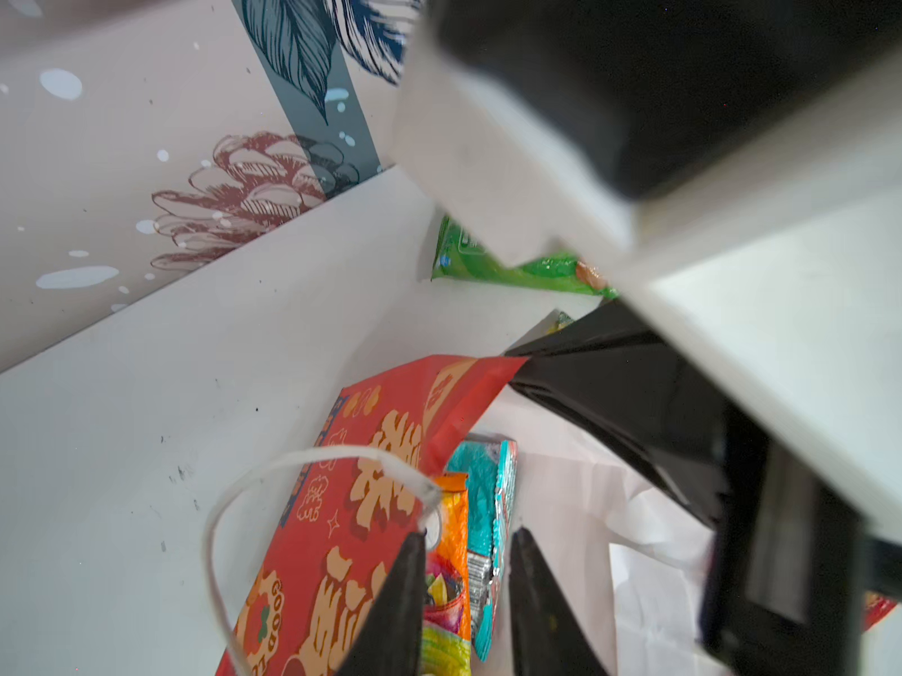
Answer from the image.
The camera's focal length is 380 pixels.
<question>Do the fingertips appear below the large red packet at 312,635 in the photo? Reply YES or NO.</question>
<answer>NO.</answer>
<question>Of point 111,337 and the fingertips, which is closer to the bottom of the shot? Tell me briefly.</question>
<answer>The fingertips are closer to the bottom edge than point 111,337.</answer>
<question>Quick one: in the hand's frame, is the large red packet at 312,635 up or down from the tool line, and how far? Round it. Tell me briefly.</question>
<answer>That's 14 centimeters down, gripper frame.</answer>
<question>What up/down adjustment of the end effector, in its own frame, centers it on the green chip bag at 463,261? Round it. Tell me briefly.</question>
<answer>You'd move 4 centimeters down.</answer>
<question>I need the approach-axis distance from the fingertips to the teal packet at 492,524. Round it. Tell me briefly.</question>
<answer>I'd say 13 centimeters.</answer>
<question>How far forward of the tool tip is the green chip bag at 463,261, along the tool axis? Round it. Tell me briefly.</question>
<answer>36 centimeters forward.</answer>
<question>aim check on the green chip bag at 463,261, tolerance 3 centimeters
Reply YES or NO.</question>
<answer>NO</answer>
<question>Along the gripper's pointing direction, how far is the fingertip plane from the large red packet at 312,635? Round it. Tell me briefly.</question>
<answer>About 5 centimeters.</answer>
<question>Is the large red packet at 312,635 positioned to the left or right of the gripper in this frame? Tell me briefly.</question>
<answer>Left, judging by the image.</answer>
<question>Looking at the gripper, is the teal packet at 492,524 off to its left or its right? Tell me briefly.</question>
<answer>I'm going with right.</answer>
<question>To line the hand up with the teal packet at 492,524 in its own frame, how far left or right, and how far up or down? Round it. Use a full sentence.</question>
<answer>It's 2 centimeters right and 16 centimeters down in the gripper's frame.</answer>
